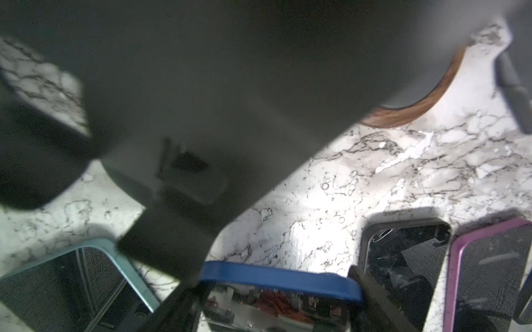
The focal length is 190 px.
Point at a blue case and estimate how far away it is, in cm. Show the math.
Position in the image: (327, 285)
Opposite edges: (202, 267), (362, 292)
Size in pixels = √((362 - 202)² + (292 - 267)²) = 162 px
Real size ≈ 6.7 cm
Depth = focal length × real size / size in pixels = 190 × 6.7 / 162 = 7.9 cm
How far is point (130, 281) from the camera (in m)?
0.117
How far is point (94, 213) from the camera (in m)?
0.112
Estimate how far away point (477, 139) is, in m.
0.136
